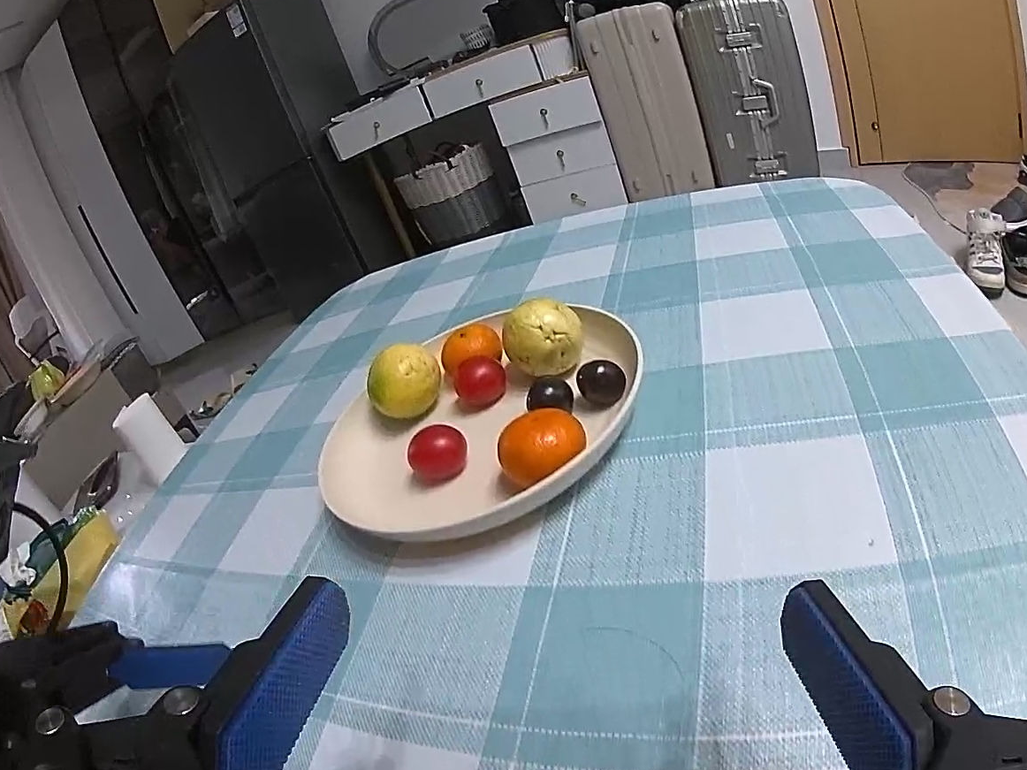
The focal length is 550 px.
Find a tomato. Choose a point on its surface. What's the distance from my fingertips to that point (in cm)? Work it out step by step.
Where the fingertips would meet: at (569, 589), depth ≈ 12.9 cm
Tomato: at (439, 446), depth ≈ 27.4 cm
Forward = object depth - fingertip depth = 27.4 - 12.9 = 14.5 cm
Right of the fingertips ≈ -6.6 cm
Down from the fingertips ≈ -3.3 cm
Total distance = √(forward² + right² + down²) = √(14.5² + (-6.6)² + (-3.3)²) = 16.3 cm
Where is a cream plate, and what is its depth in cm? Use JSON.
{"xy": [370, 487], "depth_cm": 30.1}
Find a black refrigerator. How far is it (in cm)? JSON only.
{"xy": [257, 84], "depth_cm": 147.0}
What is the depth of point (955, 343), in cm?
24.6
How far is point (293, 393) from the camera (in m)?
0.467
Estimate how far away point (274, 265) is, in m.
2.053
